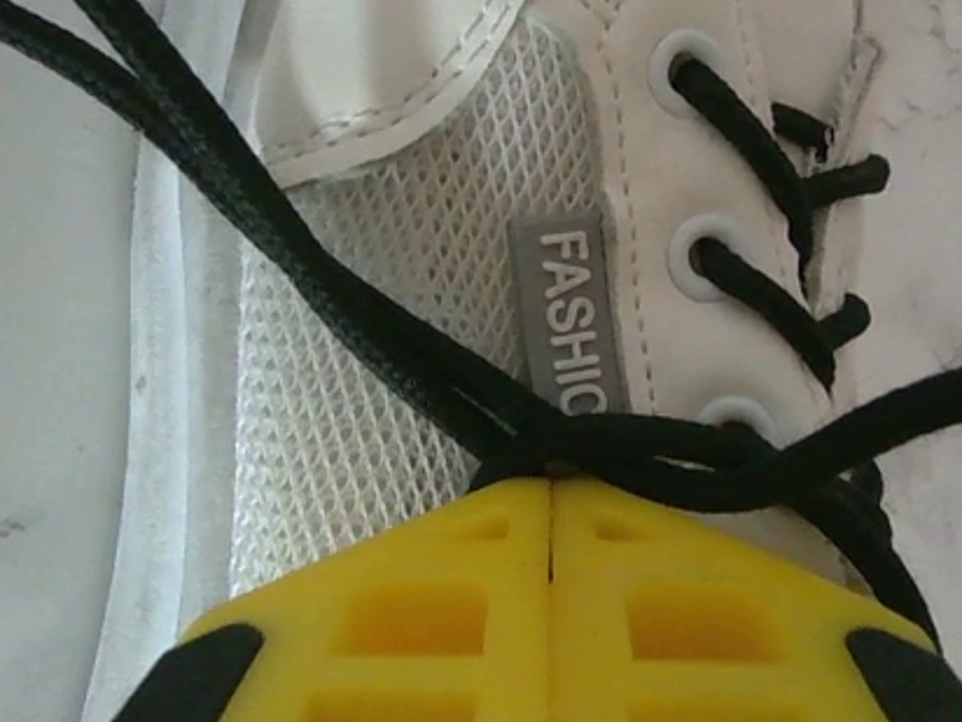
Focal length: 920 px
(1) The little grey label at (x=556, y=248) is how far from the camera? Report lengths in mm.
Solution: Approximately 92 millimetres.
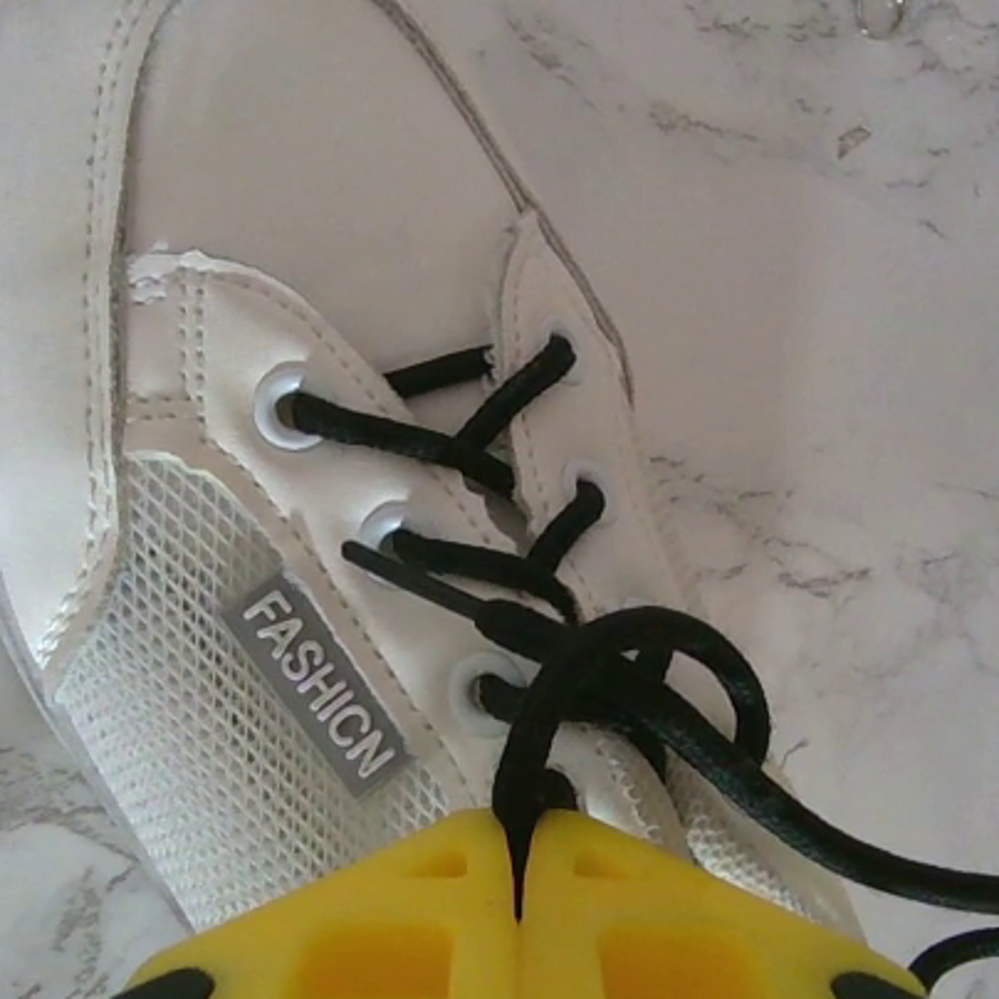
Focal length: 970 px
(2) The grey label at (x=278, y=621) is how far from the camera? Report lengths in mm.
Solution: Approximately 109 millimetres.
